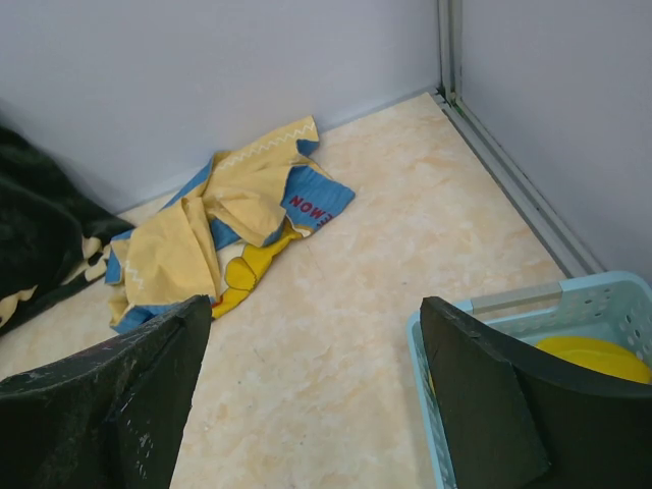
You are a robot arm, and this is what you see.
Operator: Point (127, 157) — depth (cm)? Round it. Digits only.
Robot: 70
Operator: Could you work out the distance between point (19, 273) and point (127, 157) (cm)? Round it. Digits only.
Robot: 25
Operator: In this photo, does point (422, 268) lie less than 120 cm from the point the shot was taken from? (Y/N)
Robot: Y
